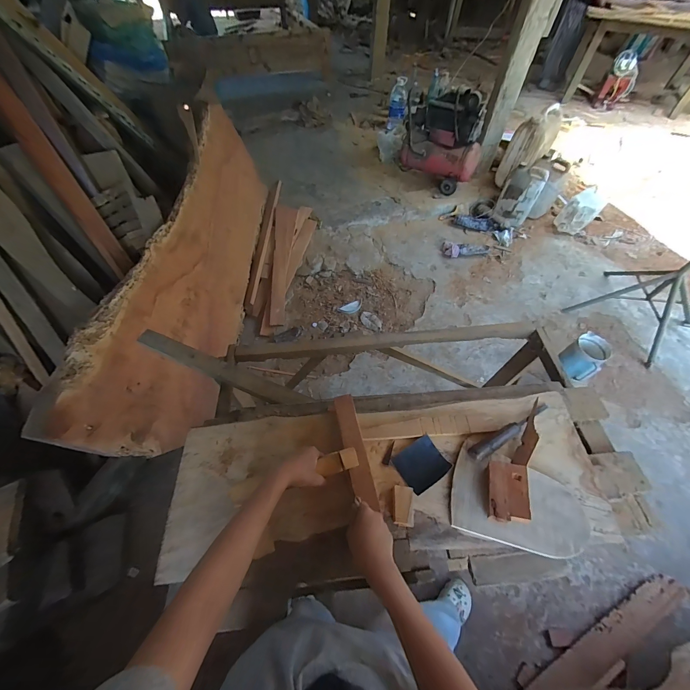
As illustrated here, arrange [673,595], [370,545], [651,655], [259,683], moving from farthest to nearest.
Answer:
[673,595] > [651,655] > [370,545] > [259,683]

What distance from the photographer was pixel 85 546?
103.3cm

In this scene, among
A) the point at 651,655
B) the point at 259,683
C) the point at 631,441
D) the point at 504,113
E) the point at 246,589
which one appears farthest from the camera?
the point at 504,113

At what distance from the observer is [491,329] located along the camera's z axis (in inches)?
34.88

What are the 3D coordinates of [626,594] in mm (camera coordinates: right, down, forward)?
(963, 851, 1050)

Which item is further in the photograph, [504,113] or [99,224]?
[504,113]

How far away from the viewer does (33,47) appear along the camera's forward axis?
111.3cm

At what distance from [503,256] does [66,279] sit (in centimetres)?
224.1

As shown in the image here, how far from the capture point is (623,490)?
637 millimetres

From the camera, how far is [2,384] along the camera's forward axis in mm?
1036

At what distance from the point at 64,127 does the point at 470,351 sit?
202.4cm

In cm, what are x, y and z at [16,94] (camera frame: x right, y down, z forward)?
(-116.8, -89.2, 109.3)

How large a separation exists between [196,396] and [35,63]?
135.6 centimetres

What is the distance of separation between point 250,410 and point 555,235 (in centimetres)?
232.0

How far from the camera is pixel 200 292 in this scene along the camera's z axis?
1.309m

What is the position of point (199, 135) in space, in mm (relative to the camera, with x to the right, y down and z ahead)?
(-711, -1022, 1499)

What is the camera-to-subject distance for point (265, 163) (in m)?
2.214

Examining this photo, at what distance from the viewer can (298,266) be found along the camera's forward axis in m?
1.864

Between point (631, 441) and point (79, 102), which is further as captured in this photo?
point (631, 441)

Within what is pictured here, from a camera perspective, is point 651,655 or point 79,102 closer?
point 651,655

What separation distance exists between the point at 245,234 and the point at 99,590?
160.0cm

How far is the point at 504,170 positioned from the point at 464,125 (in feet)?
1.447

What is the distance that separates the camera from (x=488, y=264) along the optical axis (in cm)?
195.8
